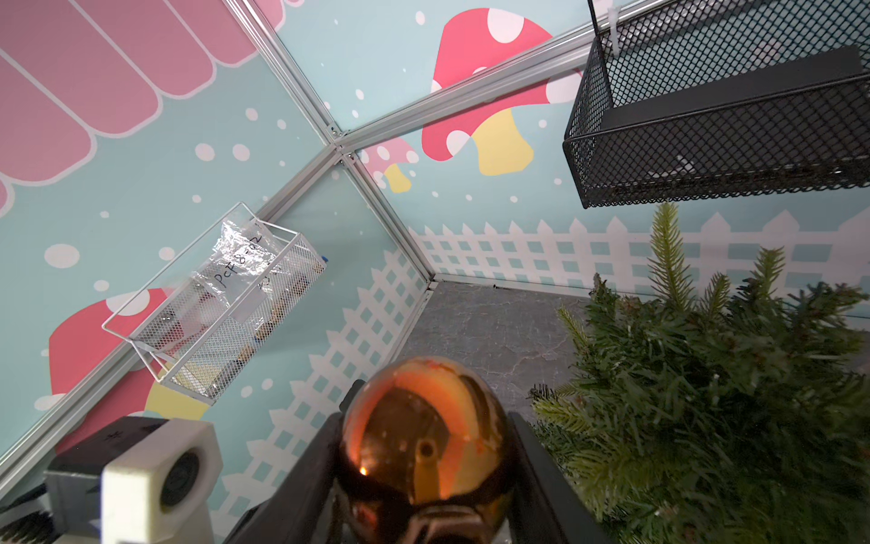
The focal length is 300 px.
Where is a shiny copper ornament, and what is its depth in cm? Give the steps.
Position in the image: (427, 456)
Endpoints: (340, 450), (514, 450)
Size in the image = 514 - 340 = 174 px
Actual size ~ 4.3 cm
Depth = focal length * actual size / size in the image = 300 * 4.3 / 174 = 7.4 cm
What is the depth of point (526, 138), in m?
0.478
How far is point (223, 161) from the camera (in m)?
0.540
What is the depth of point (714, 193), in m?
0.237
